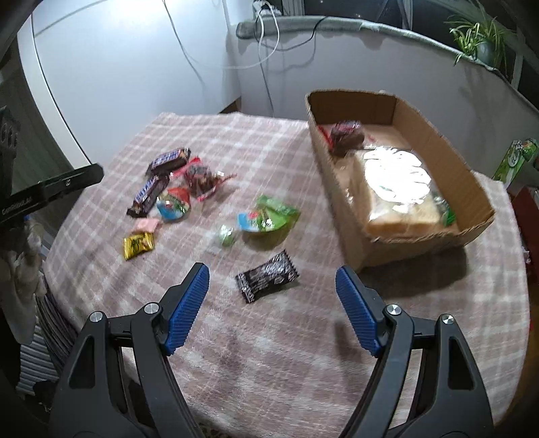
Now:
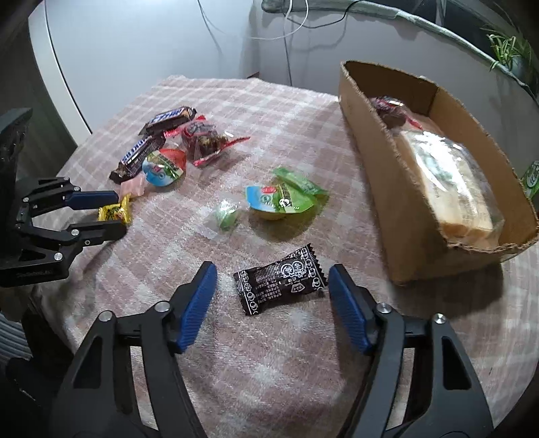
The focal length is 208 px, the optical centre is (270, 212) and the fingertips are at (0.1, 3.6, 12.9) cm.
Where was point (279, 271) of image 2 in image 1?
[265, 270]
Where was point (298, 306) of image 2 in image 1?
[282, 293]
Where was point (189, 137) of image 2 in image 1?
[190, 178]
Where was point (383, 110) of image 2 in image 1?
[342, 135]
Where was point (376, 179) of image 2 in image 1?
[333, 197]
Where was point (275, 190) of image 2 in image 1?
[258, 215]
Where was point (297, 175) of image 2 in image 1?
[275, 200]
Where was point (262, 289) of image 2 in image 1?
[255, 283]
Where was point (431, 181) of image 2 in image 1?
[375, 193]
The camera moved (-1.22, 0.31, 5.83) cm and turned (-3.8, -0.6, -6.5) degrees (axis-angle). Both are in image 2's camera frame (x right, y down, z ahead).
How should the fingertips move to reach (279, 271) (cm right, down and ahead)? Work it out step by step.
In image 1: (265, 270)
Lens distortion: small
Without the rotation = (265, 270) rotated by (3.8, 0.6, 6.5) degrees = (262, 255)
Shift in x = 262 - 279 = -17 px
Pixels from centre = 262 - 270 = -8 px
Depth = (focal length · move right - pixels from centre · move ahead) / shift = (208 · (-1.22) - (-8) · 5.83) / (-17) = (-253.76 - (-46.64)) / (-17) = -207.12 / (-17) = 12.2 cm
Right of the camera = (x - centre x) · depth / focal length = (279 - 270) · 12.2 / 208 = 0.5 cm
Down from the camera = (y - centre y) · depth / focal length = (271 - 212) · 12.2 / 208 = 3.5 cm
From the fingertips = (right, down, depth) - fingertips = (0.5, 3.5, 12.2) - (0.1, 3.6, 12.9) = (0.4, -0.1, -0.7) cm
Is that point where the fingertips would close? yes
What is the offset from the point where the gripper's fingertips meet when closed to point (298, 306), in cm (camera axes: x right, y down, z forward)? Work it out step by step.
In image 1: (282, 293)
Lens distortion: small
Without the rotation = (282, 293) rotated by (3.8, 0.6, 6.5) degrees = (276, 278)
Shift in y = 278 - 306 = -28 px
Pixels from centre = 278 - 212 = 66 px
Depth = (focal length · move down - pixels from centre · move ahead) / shift = (208 · 0.31 - 66 · 5.83) / (-28) = (64.48 - 384.78) / (-28) = -320.3 / (-28) = 11.4 cm
Right of the camera ≈ 1.7 cm
Down from the camera ≈ 5.5 cm
From the fingertips = (right, down, depth) - fingertips = (1.7, 5.5, 11.4) - (0.1, 3.6, 12.9) = (1.6, 1.9, -1.5) cm
Is that point where the fingertips would close? maybe
